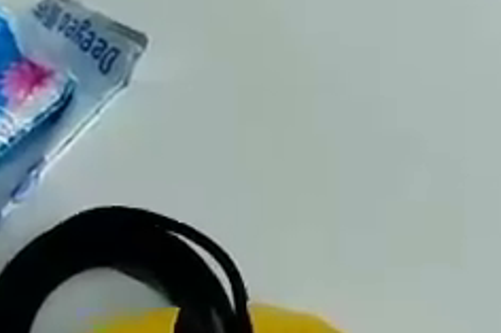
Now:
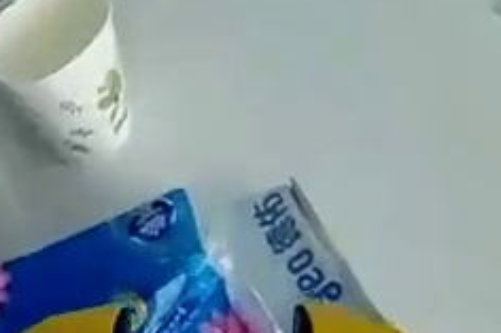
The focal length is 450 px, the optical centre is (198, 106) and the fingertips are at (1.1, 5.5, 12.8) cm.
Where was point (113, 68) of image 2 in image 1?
out of view
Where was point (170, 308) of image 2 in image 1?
out of view
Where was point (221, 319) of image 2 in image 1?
[17, 66]
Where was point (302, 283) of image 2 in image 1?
[72, 37]
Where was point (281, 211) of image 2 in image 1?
[50, 6]
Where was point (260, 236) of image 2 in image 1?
[37, 23]
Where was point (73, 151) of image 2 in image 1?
out of view
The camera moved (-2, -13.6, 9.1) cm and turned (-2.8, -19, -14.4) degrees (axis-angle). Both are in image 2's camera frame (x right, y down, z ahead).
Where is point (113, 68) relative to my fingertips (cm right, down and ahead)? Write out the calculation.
In image 1: out of view, so can't triangulate
Estimated depth: about 21.5 cm
Right of the camera = (x - centre x) * depth / focal length = (113 - 198) * 21.5 / 450 = -4.1 cm
Down from the camera = (y - centre y) * depth / focal length = (68 - 106) * 21.5 / 450 = -1.8 cm
From the fingertips = (right, down, depth) - fingertips = (-4.1, -1.8, 21.5) - (1.1, 5.5, 12.8) = (-5.2, -7.3, 8.7) cm
If I closed now, would that point be between the fingertips? no
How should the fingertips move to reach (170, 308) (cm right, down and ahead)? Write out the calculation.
In image 1: out of view, so can't triangulate
Estimated depth: about 14.9 cm
Right of the camera: about -1.0 cm
Down from the camera: about 7.2 cm
From the fingertips = (right, down, depth) - fingertips = (-1.0, 7.2, 14.9) - (1.1, 5.5, 12.8) = (-2.1, 1.7, 2.1) cm
If I closed now, would that point be between the fingertips? no
